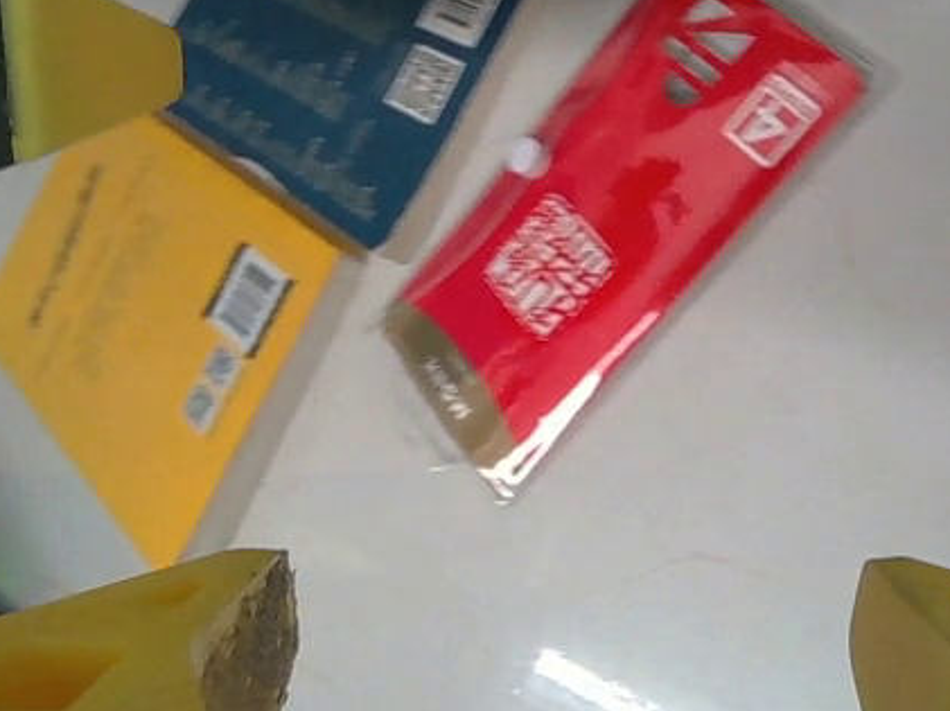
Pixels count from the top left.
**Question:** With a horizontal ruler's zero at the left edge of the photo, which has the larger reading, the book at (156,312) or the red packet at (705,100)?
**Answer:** the red packet

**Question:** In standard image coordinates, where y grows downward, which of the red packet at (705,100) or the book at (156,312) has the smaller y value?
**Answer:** the red packet

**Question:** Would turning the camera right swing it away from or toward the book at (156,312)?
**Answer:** away from

